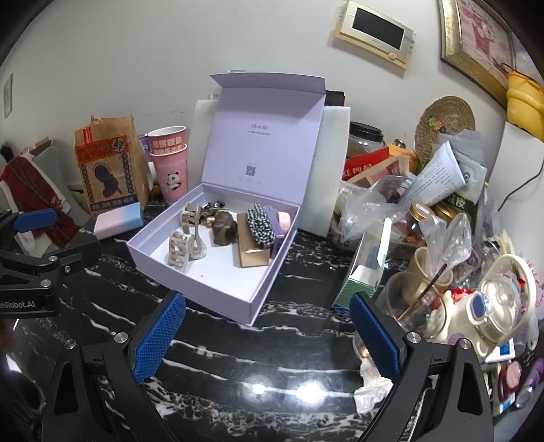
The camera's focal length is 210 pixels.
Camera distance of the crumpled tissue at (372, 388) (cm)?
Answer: 17.5 cm
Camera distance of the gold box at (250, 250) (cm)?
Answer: 31.6 cm
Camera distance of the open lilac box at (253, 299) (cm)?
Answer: 23.1 cm
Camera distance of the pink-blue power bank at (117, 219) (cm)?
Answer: 36.2 cm
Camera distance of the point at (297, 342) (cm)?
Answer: 23.9 cm
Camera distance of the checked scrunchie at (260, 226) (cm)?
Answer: 32.0 cm
